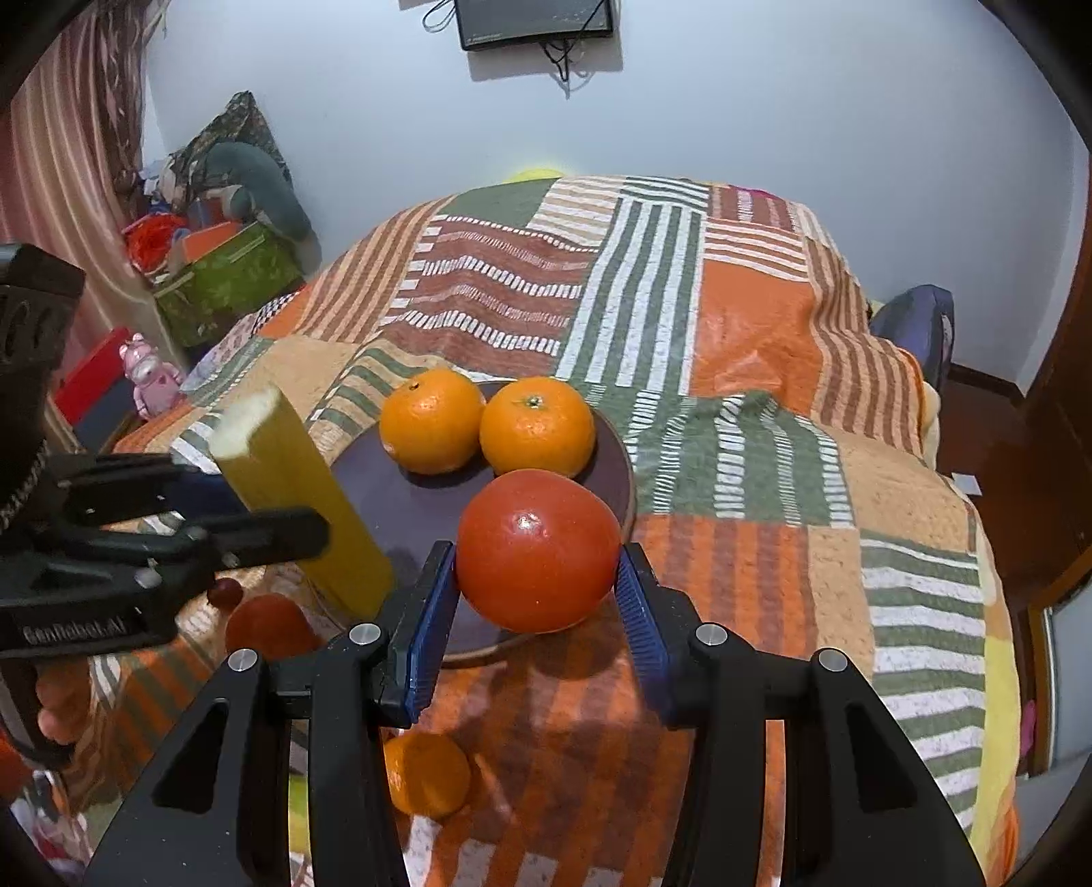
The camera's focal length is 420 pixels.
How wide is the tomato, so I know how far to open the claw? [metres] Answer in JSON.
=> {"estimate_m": 0.044}
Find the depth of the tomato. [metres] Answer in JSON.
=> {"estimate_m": 0.101}
